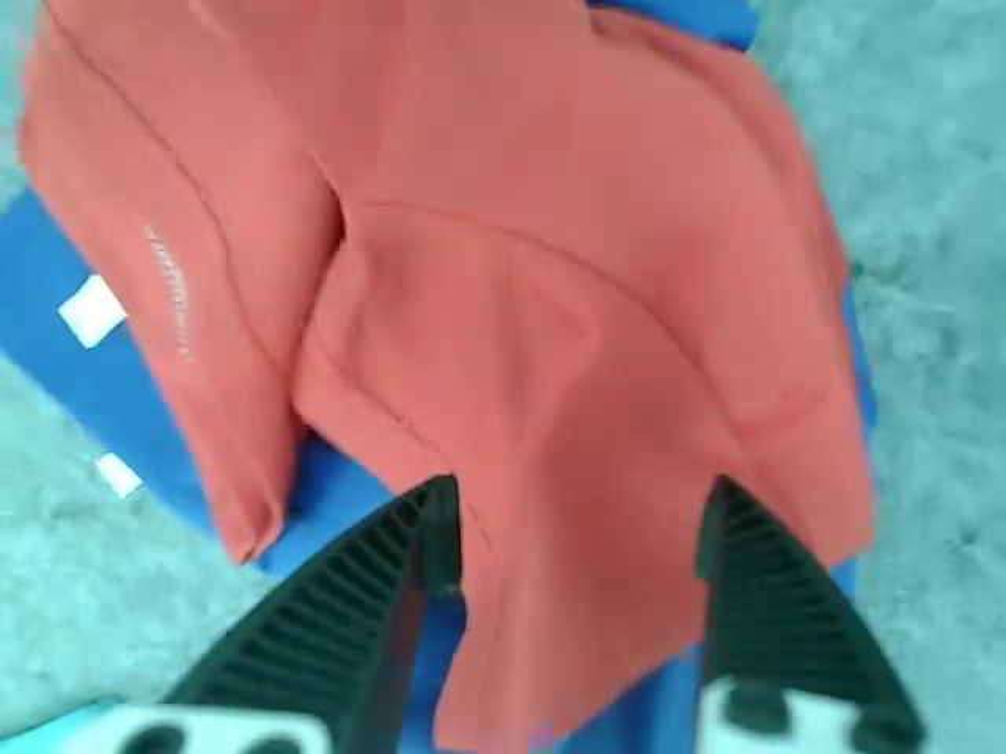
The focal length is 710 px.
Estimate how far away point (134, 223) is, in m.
0.155
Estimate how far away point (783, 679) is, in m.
0.079
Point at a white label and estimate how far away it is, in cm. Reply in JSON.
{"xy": [90, 310], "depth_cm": 18.3}
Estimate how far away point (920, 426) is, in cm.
17.7
